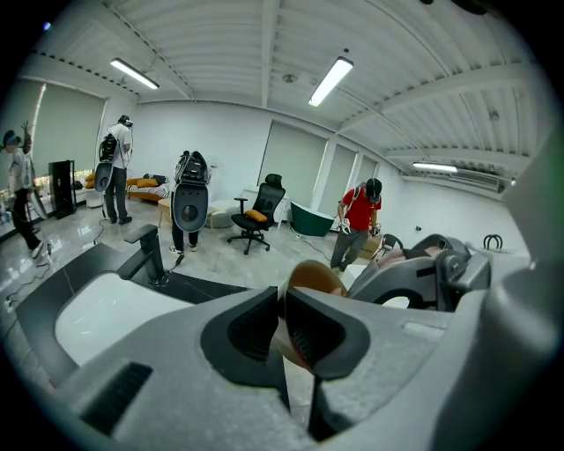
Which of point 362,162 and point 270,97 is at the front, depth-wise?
point 270,97

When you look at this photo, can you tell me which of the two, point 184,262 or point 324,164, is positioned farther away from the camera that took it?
point 324,164

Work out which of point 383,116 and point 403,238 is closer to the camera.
point 383,116

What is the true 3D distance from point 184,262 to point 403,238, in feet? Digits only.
19.1

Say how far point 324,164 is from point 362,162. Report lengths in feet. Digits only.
4.3

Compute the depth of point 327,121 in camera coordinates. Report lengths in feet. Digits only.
8.9

